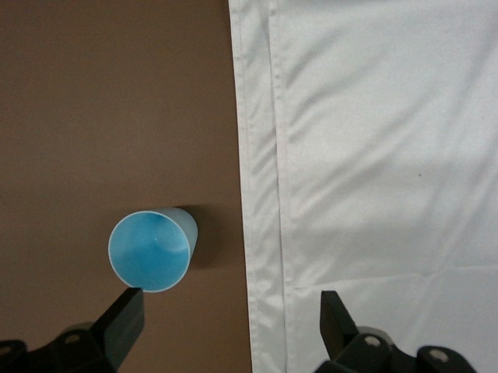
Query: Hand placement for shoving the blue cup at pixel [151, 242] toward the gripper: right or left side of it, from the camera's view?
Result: left
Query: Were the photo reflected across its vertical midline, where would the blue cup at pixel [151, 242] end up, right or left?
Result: right
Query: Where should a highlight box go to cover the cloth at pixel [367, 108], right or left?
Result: right
